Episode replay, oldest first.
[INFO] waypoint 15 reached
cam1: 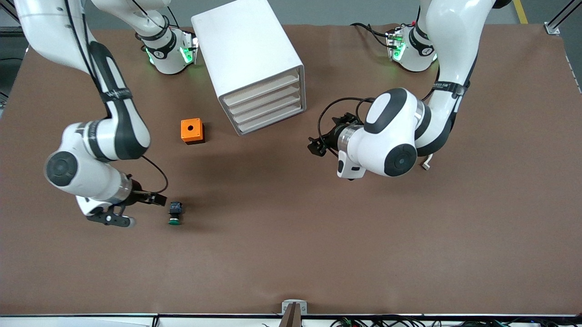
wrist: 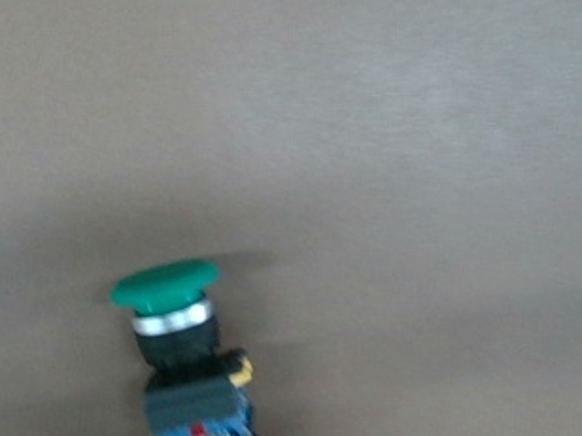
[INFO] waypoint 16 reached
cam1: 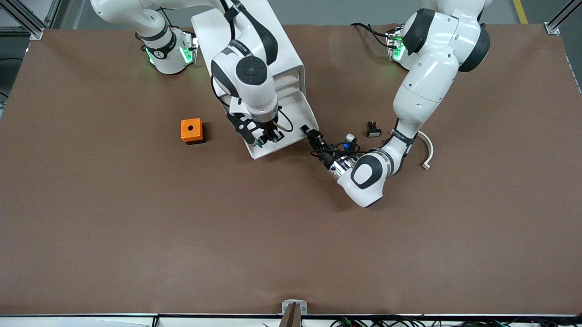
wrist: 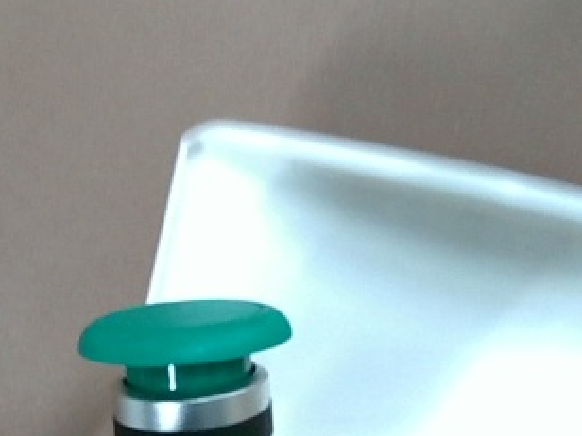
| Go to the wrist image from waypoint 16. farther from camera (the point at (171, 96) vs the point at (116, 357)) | point at (171, 96) |
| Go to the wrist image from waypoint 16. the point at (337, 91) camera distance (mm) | 297 |
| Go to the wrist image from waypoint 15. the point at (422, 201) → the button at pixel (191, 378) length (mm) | 107 |
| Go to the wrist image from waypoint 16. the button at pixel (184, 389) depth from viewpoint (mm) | 126 |
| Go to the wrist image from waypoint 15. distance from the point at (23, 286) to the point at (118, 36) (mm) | 100 |
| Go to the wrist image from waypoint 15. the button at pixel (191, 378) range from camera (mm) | 259 |
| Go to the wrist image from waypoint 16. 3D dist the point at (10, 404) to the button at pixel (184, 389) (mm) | 207 |
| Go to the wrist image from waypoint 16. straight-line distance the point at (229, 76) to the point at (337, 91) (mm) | 43 |
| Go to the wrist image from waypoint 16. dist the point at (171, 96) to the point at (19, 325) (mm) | 113 |
